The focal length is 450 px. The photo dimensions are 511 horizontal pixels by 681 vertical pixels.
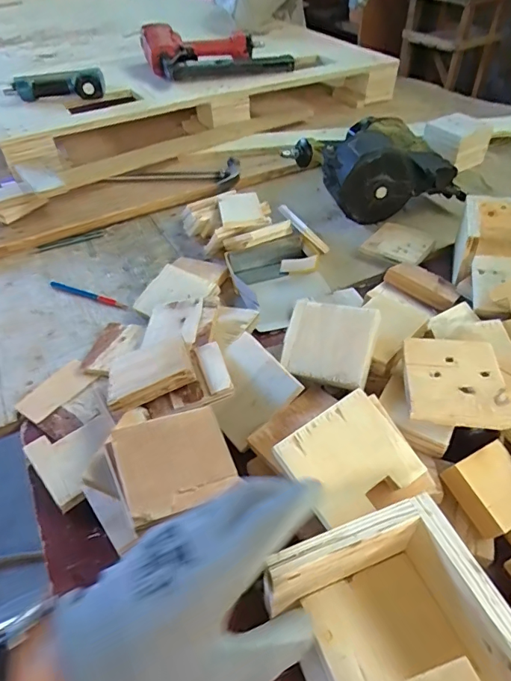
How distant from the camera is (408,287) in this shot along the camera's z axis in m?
0.583

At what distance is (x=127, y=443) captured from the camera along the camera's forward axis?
384 mm

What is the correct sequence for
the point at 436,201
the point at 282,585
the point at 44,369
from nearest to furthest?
1. the point at 282,585
2. the point at 44,369
3. the point at 436,201

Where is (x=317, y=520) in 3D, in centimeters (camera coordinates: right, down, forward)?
(4.4, 12.8, 32.2)

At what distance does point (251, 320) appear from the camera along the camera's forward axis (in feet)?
1.841

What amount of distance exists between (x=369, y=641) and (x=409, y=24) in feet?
8.548

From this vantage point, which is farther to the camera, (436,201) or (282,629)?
(436,201)

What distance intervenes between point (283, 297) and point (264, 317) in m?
0.043

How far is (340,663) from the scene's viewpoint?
30.2 cm

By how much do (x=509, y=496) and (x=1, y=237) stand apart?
2.517ft

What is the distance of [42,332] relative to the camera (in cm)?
60.0

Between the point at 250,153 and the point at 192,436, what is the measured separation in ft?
2.203

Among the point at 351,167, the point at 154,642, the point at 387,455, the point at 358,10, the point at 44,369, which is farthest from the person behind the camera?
the point at 358,10

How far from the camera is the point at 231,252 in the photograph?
673 mm

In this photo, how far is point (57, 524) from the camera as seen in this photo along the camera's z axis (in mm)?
414

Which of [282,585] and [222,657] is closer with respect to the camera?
[222,657]

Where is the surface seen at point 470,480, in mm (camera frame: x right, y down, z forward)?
(176, 115, 372)

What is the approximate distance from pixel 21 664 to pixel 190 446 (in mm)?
189

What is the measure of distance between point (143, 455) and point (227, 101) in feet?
2.774

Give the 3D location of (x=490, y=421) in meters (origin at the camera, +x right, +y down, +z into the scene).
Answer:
(0.197, 0.068, 0.380)

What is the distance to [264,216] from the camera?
67.3 cm

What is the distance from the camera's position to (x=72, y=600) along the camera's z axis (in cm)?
25.8

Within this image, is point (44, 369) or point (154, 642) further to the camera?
point (44, 369)
